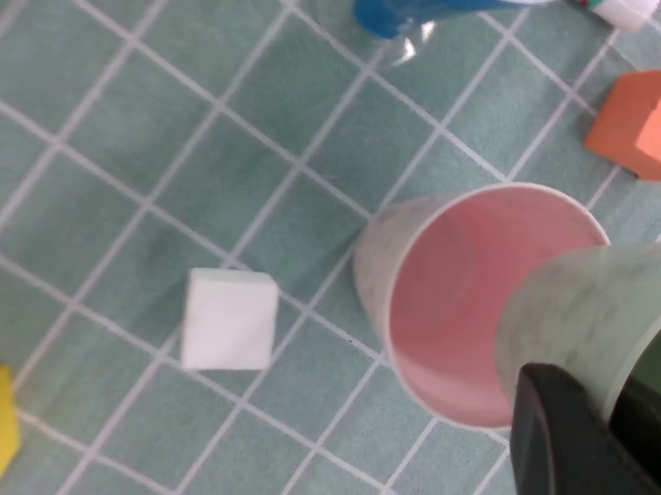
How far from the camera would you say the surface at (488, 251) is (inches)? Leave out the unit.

10.4

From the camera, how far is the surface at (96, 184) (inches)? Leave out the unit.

9.8

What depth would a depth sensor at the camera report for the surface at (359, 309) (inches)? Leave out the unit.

10.9

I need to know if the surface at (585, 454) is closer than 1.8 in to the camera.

No.

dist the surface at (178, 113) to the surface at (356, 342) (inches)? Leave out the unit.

4.8

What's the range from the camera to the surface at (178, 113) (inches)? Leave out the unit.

9.9

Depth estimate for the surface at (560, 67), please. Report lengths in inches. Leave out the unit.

11.1

